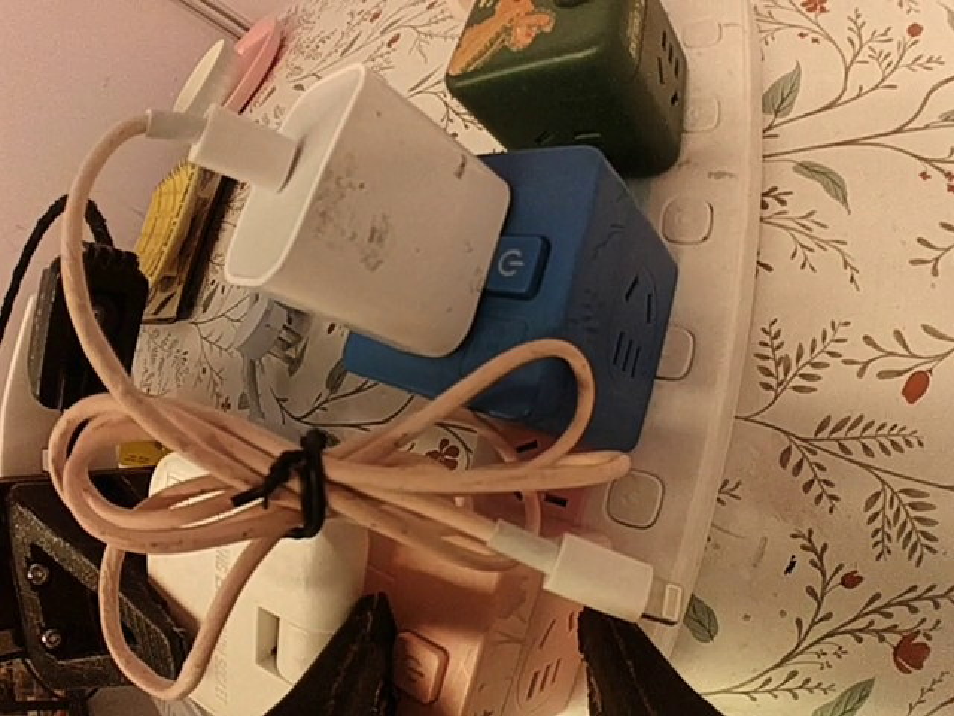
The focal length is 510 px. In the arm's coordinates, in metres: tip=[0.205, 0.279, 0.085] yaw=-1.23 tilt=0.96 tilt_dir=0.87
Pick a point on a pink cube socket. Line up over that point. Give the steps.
Pink cube socket: at (492, 642)
Where the gripper would land: (486, 615)
Error right in the image ≈ 0.006 m
Error up in the image ≈ -0.003 m
Image right, in the arm's axes = (cos(yaw), sin(yaw)) = (cos(-1.23), sin(-1.23)) = (0.334, -0.942)
Image up, in the arm's axes = (-sin(yaw), cos(yaw)) = (0.942, 0.334)
Move = error right × image right + error up × image up = 0.006 × (0.334, -0.942) + (-0.003) × (0.942, 0.334) = (-0.001, -0.007) m
New position = tip + move = (0.205, 0.279) + (-0.001, -0.007) = (0.204, 0.272) m
Distance to move = √((-0.001)² + (-0.007)²) = 0.007 m
Lined up already (within 0.02 m)? 0.007 < 0.02, so yes
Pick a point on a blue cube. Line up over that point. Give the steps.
Blue cube: at (559, 299)
Where the gripper would land: (486, 615)
Error right in the image ≈ 0.025 m
Error up in the image ≈ 0.059 m
Image right, in the arm's axes = (cos(yaw), sin(yaw)) = (cos(-1.23), sin(-1.23)) = (0.334, -0.942)
Image up, in the arm's axes = (-sin(yaw), cos(yaw)) = (0.942, 0.334)
Move = error right × image right + error up × image up = 0.025 × (0.334, -0.942) + 0.059 × (0.942, 0.334) = (0.064, -0.004) m
New position = tip + move = (0.205, 0.279) + (0.064, -0.004) = (0.269, 0.275) m
Distance to move = √(0.064² + (-0.004)²) = 0.064 m
Lined up already (within 0.02 m)? 0.064 ≥ 0.02, so no
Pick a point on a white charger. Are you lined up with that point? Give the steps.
White charger: at (373, 209)
Where the gripper would land: (486, 615)
Error right in the image ≈ 0.010 m, ignoring height (the point only appears left of the landing spot because of the viewpoint)
Error up in the image ≈ 0.067 m
Image right, in the arm's axes = (cos(yaw), sin(yaw)) = (cos(-1.23), sin(-1.23)) = (0.334, -0.942)
Image up, in the arm's axes = (-sin(yaw), cos(yaw)) = (0.942, 0.334)
Move = error right × image right + error up × image up = 0.010 × (0.334, -0.942) + 0.067 × (0.942, 0.334) = (0.066, 0.013) m
New position = tip + move = (0.205, 0.279) + (0.066, 0.013) = (0.271, 0.292) m
Distance to move = √(0.066² + 0.013²) = 0.067 m
Lined up (within 0.02 m)? 0.067 ≥ 0.02, so no
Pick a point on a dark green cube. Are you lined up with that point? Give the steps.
Dark green cube: at (576, 60)
Where the gripper would land: (486, 615)
Error right in the image ≈ 0.036 m
Error up in the image ≈ 0.123 m
Image right, in the arm's axes = (cos(yaw), sin(yaw)) = (cos(-1.23), sin(-1.23)) = (0.334, -0.942)
Image up, in the arm's axes = (-sin(yaw), cos(yaw)) = (0.942, 0.334)
Move = error right × image right + error up × image up = 0.036 × (0.334, -0.942) + 0.123 × (0.942, 0.334) = (0.128, 0.007) m
New position = tip + move = (0.205, 0.279) + (0.128, 0.007) = (0.333, 0.286) m
Distance to move = √(0.128² + 0.007²) = 0.128 m
Lined up (within 0.02 m)? 0.128 ≥ 0.02, so no
